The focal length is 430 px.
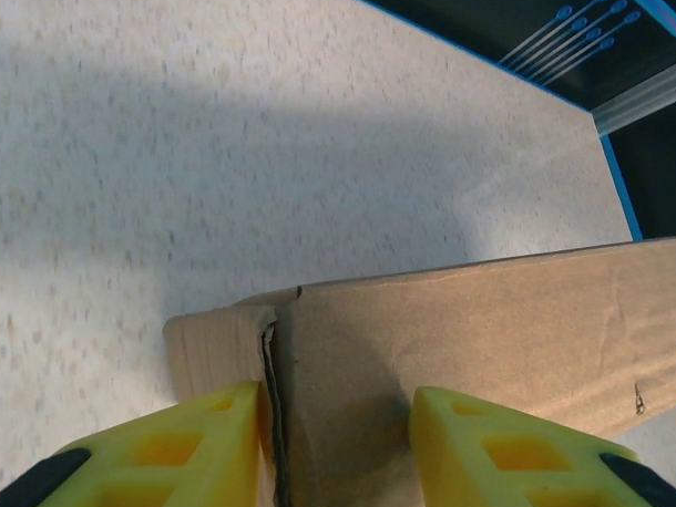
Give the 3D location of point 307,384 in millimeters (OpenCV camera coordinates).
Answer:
(-6, 26, 86)

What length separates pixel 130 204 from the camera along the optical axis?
9.64 inches

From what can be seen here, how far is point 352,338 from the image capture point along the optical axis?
0.306 ft

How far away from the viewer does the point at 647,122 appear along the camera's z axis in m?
0.69

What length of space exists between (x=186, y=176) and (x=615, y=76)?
2.232 feet

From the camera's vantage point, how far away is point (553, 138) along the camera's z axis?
591 millimetres

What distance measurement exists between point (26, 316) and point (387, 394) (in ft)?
0.63

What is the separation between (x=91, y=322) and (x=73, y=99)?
0.424 ft

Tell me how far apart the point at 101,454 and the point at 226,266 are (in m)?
0.21

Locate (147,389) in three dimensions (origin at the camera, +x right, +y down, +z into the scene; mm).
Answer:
(-99, 71, 224)

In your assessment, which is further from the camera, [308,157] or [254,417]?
[308,157]

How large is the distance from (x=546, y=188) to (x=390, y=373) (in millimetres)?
517

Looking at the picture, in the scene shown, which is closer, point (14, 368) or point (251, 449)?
point (251, 449)

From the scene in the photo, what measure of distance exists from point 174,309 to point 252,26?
0.765ft

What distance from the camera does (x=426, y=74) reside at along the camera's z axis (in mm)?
458

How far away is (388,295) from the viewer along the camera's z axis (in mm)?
100

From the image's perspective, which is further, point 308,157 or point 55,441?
point 308,157

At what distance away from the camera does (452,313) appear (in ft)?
0.36

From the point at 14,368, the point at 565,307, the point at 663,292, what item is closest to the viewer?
the point at 565,307

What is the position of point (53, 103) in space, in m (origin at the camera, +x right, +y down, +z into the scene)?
(-0.158, -0.084, 0.237)

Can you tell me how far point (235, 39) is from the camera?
32.4 centimetres

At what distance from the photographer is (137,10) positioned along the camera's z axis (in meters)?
0.28

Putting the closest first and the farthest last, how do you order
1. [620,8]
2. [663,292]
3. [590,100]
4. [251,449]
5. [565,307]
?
[251,449], [565,307], [663,292], [620,8], [590,100]
